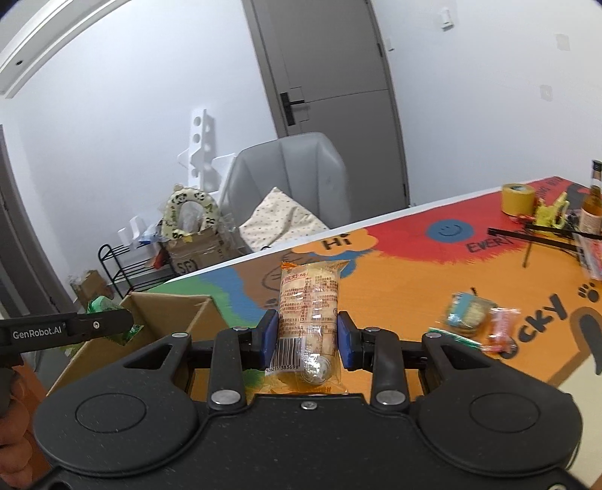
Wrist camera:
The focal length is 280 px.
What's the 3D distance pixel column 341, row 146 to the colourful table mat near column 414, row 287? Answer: About 1691 mm.
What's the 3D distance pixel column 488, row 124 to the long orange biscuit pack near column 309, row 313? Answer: About 1215 mm.
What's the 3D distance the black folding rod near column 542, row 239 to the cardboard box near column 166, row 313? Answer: About 595 mm.
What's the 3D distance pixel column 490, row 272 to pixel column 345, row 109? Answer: About 1728 mm.
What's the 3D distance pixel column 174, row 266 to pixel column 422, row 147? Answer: About 1924 mm.
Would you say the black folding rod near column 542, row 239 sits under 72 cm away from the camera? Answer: Yes.
